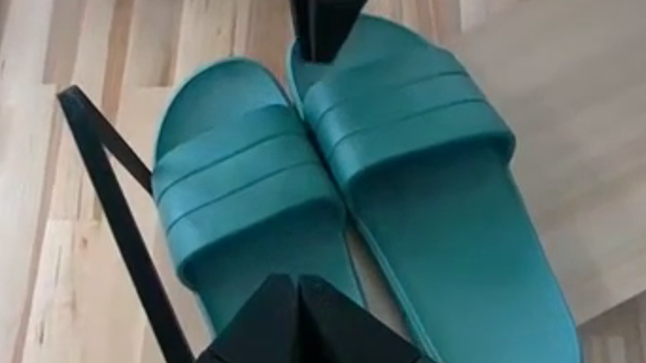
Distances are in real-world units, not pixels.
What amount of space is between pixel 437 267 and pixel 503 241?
0.039m

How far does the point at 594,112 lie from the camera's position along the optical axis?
400 millimetres

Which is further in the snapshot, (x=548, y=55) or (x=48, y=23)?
(x=48, y=23)

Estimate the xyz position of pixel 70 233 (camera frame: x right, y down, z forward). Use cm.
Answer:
(-19.0, 3.9, 43.9)

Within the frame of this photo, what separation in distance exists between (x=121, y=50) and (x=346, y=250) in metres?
0.277

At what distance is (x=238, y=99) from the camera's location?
1.246 ft

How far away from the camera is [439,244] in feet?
1.134

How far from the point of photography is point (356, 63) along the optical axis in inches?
14.98

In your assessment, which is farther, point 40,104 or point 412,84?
point 40,104

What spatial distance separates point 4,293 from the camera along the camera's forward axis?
42.4cm

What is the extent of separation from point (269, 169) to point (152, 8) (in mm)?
252

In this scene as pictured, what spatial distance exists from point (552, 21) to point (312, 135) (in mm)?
184

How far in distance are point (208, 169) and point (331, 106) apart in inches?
3.10

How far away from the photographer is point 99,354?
40.7 cm

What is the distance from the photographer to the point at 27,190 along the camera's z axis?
0.453 metres

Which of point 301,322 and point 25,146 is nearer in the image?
point 301,322

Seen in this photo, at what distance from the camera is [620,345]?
39.9 cm

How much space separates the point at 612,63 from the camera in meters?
0.411

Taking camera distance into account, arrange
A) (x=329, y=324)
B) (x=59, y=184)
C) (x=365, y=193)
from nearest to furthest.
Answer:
(x=329, y=324) → (x=365, y=193) → (x=59, y=184)

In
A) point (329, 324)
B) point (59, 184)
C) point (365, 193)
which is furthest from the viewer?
point (59, 184)

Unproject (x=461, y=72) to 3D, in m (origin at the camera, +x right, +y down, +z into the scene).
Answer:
(0.079, -0.063, 0.369)

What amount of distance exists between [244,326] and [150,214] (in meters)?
0.387

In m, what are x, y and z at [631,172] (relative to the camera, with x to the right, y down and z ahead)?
(0.180, -0.005, 0.384)
